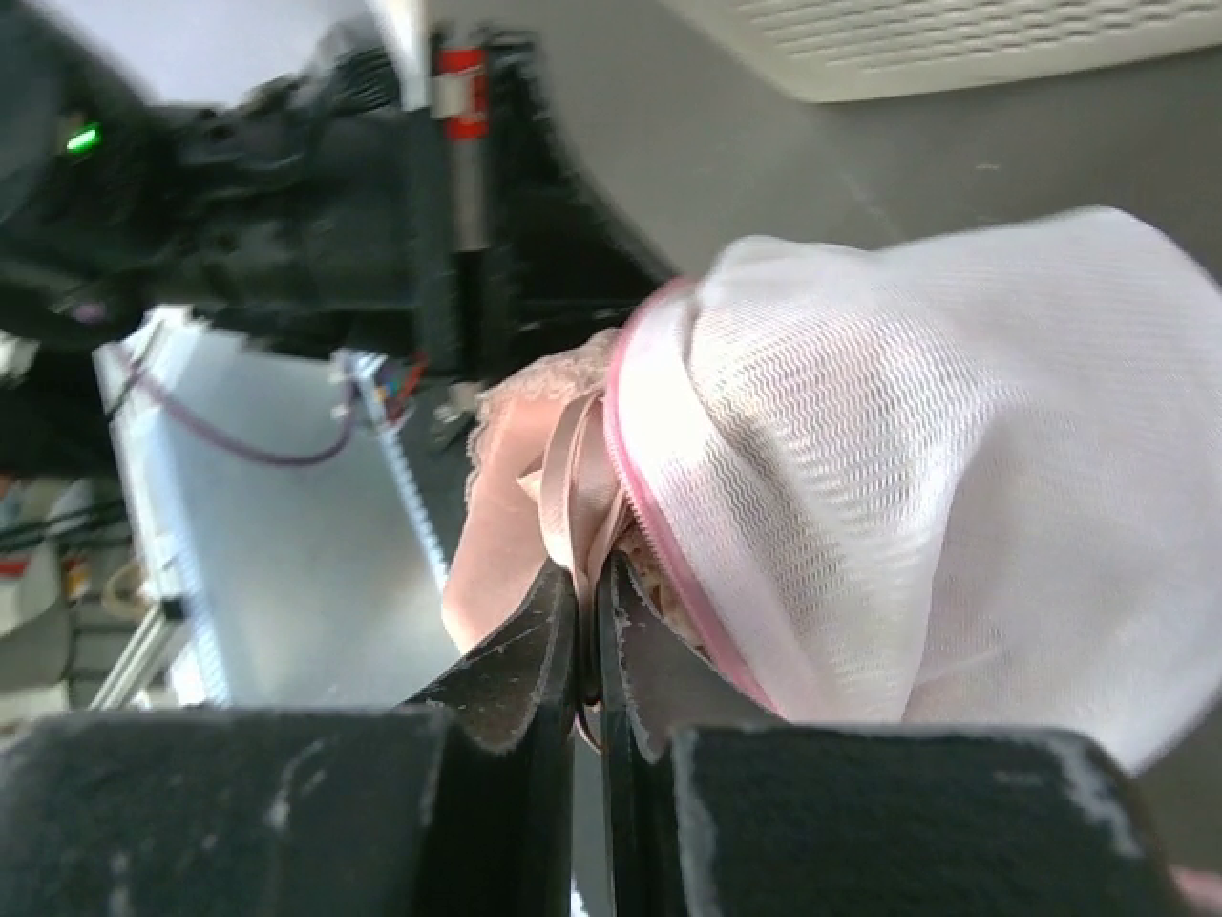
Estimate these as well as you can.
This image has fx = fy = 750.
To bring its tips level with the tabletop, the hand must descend 210 millimetres.
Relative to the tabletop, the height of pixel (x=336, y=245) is 217 millimetres.
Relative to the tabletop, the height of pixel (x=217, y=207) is 241 millimetres.
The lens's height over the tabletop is 323 millimetres.
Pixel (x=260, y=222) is 232 millimetres above the tabletop.
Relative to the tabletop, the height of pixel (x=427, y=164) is 212 millimetres.
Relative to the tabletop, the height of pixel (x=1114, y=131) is 0 millimetres.
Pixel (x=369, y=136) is 214 millimetres above the tabletop.
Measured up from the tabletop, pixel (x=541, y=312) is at 160 millimetres.
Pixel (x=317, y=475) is 0 millimetres above the tabletop.
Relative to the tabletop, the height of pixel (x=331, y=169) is 221 millimetres.
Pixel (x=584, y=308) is 148 millimetres above the tabletop.
